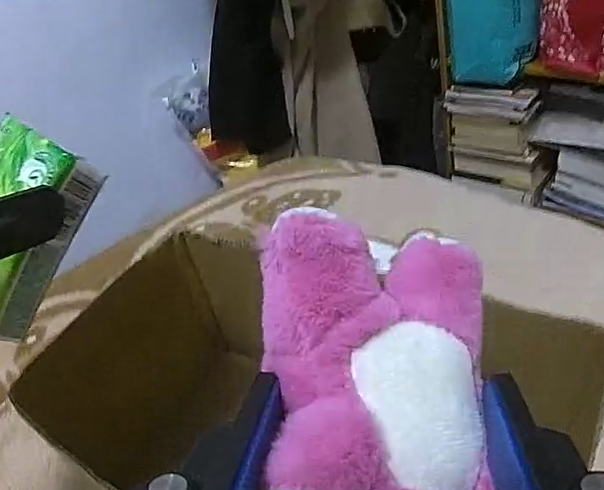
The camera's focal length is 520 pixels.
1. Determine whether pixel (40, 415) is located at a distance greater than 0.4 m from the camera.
no
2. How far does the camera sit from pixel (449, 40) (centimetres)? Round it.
103
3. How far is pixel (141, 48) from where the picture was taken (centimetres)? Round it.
120
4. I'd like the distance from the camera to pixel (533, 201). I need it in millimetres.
1073
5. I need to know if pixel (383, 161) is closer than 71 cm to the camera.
no
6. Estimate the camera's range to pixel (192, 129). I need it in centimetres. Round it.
125
